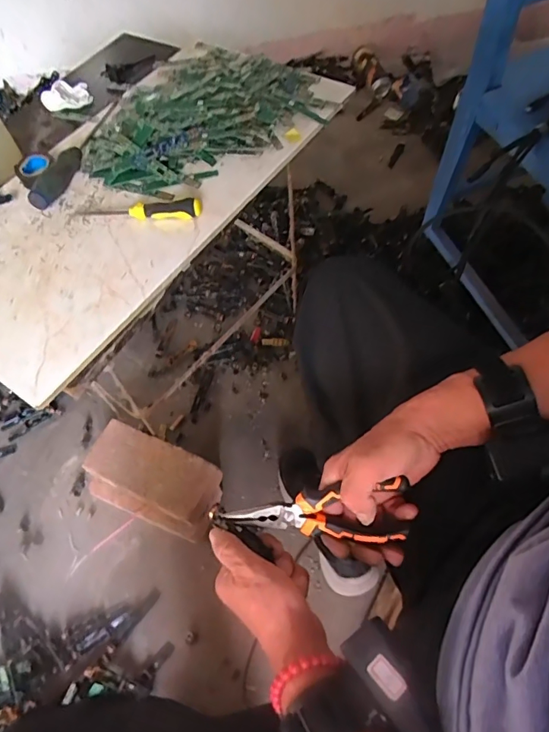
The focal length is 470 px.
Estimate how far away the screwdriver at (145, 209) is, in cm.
58.5
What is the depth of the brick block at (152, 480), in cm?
84.7
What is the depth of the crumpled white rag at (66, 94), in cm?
72.5
